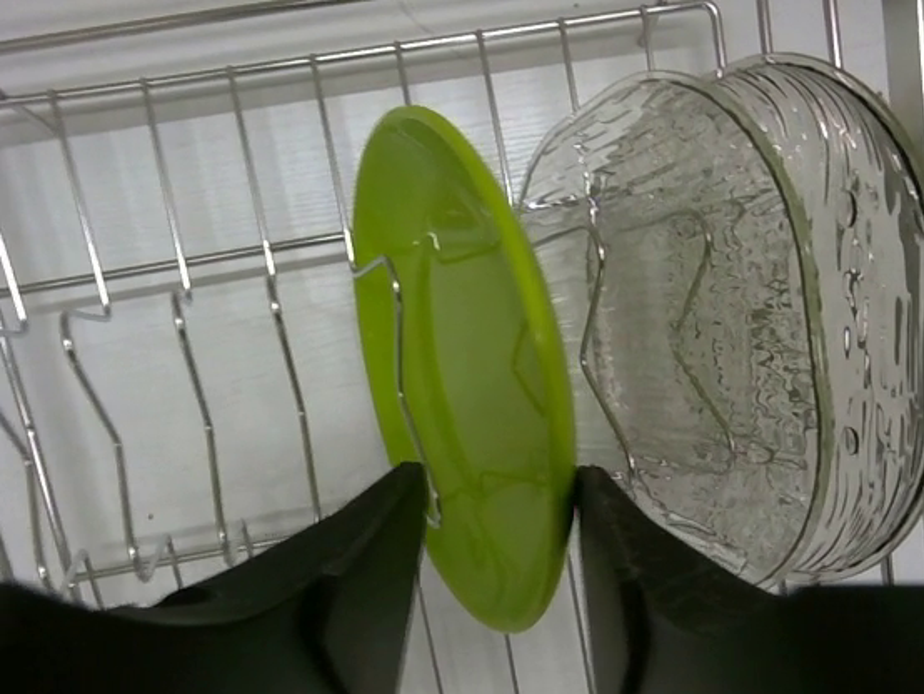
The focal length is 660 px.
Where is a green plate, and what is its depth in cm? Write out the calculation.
Position in the image: (487, 384)
Opposite edges: (412, 107), (537, 617)
Apparent size = √((537 - 412)² + (617 - 107)²) = 525 px
Actual size ≈ 12.8 cm
Depth = focal length · actual size / apparent size = 660 · 12.8 / 525 = 16.1 cm
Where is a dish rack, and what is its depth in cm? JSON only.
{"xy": [187, 416], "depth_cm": 26.6}
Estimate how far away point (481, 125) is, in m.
0.260
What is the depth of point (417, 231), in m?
0.191
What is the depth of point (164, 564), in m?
0.274
